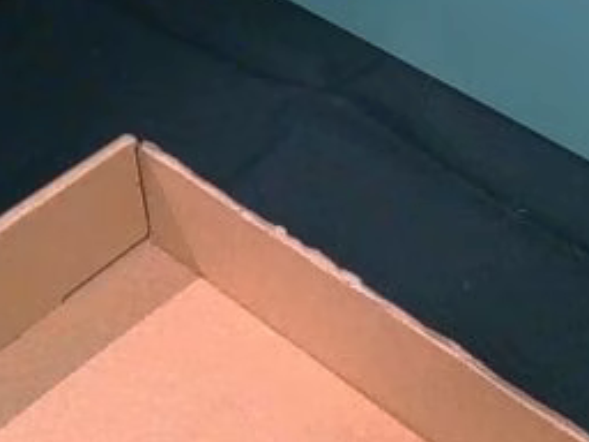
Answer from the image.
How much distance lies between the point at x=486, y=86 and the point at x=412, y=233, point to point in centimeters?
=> 43.4
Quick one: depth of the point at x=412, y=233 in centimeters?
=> 30.0
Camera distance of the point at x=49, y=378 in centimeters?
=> 25.2
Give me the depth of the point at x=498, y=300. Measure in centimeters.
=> 28.2
